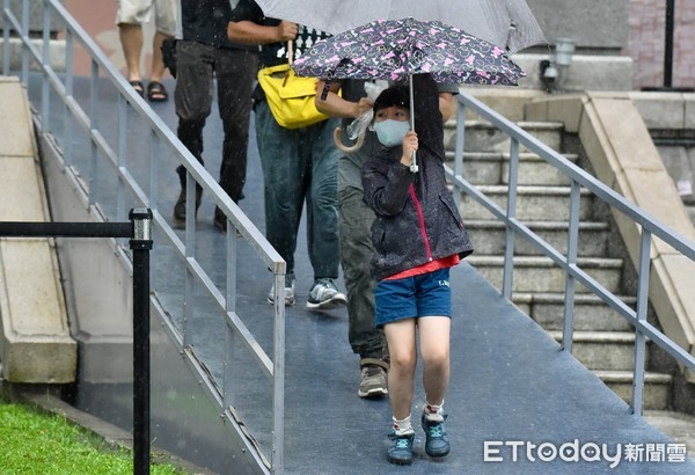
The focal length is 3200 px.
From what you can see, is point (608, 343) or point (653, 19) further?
point (653, 19)

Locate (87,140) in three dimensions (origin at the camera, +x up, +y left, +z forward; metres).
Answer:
(0.57, 1.52, 18.70)

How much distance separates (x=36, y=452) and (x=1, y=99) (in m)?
6.41

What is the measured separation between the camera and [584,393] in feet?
50.6

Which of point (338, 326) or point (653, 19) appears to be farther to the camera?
point (653, 19)

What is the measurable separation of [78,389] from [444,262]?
205 inches

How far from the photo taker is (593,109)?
901 inches

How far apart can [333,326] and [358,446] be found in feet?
10.1

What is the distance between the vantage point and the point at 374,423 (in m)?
14.2

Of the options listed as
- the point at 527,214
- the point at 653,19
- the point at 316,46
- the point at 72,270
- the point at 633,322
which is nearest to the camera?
the point at 316,46

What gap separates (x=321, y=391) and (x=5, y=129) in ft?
19.5

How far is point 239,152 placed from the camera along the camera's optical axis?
1887 centimetres

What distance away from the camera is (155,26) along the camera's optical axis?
26.4 m

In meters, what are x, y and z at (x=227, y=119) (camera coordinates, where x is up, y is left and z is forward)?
(0.70, 0.71, 18.89)

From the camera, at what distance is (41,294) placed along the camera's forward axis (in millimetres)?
18406

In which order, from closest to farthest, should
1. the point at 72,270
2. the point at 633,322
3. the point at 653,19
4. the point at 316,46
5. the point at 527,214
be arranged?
1. the point at 316,46
2. the point at 633,322
3. the point at 72,270
4. the point at 527,214
5. the point at 653,19

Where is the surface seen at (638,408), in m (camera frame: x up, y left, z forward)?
(-0.81, -1.38, 15.14)

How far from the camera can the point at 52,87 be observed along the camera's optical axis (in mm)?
20187

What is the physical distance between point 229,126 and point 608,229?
11.9 feet

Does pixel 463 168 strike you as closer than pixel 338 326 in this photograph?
No

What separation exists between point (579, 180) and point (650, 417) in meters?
3.09

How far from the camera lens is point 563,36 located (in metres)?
26.4

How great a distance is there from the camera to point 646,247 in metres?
15.2
